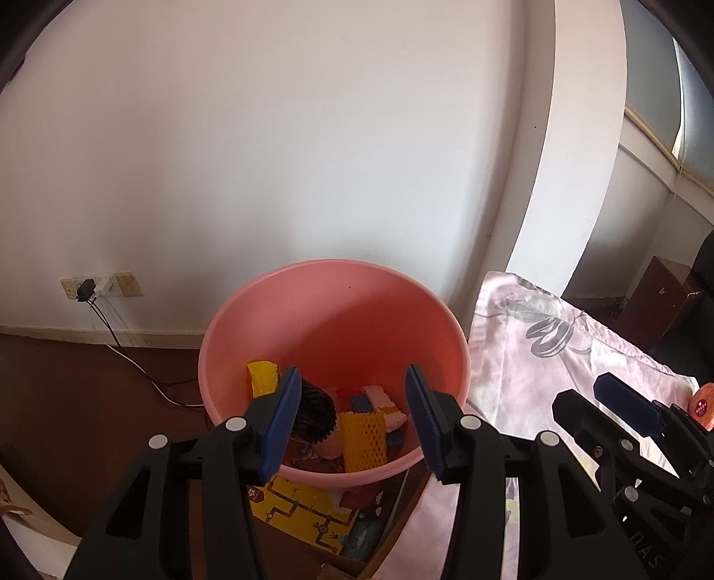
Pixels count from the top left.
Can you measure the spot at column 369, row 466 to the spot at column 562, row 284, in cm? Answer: 72.7 centimetres.
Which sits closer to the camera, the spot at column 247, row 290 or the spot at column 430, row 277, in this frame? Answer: The spot at column 247, row 290.
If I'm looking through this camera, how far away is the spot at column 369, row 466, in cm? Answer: 27.1 centimetres.
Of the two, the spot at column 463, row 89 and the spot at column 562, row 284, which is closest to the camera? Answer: The spot at column 463, row 89.
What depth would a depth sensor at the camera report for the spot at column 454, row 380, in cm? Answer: 20.6 centimetres.
